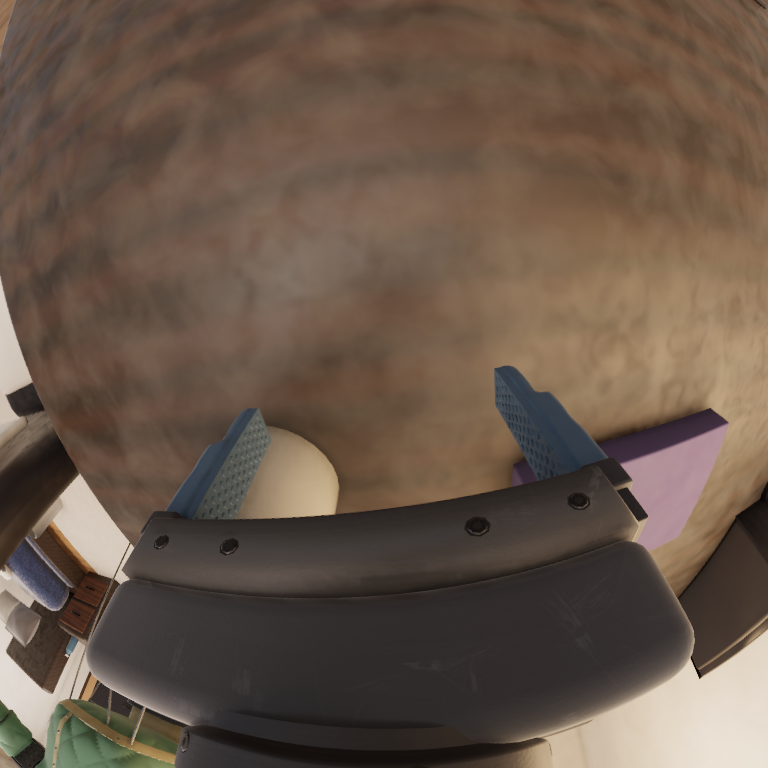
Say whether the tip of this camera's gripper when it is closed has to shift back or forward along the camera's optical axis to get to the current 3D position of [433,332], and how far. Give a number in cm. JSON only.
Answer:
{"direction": "forward", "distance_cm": 3.3}

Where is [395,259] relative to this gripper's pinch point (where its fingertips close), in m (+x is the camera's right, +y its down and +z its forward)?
(0.010, -0.077, 0.016)

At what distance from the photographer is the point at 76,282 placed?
16.6cm

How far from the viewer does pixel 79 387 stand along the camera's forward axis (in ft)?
0.67

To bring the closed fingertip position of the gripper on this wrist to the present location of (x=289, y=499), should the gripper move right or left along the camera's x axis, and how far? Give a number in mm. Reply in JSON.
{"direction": "left", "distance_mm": 48}

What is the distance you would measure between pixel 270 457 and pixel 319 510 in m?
0.04

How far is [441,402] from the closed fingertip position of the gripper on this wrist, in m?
0.07

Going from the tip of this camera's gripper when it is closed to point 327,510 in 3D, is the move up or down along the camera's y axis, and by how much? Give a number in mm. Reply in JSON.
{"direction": "down", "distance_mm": 68}

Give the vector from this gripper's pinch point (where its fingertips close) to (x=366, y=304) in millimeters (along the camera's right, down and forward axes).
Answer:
(-6, -54, 27)

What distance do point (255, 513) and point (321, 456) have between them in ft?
0.25

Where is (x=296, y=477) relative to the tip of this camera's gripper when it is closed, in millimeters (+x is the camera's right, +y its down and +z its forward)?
(-47, 44, 33)

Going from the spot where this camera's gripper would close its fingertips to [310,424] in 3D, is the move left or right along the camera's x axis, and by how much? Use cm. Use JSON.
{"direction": "left", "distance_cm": 4.4}

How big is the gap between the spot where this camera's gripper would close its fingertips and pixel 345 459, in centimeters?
8.6

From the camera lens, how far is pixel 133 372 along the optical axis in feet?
0.65

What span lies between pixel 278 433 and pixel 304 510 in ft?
0.19

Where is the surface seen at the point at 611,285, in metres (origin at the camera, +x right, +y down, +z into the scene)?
(0.143, -0.062, 0.169)

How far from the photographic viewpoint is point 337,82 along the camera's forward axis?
0.12m

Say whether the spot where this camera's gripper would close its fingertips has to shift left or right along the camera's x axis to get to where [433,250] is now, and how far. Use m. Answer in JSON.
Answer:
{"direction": "right", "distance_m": 0.030}

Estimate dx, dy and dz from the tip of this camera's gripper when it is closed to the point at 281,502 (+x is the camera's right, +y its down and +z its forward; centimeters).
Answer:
(-5.0, 5.2, 1.0)

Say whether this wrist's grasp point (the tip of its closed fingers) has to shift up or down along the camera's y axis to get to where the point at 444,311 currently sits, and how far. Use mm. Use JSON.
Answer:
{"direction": "up", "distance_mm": 51}
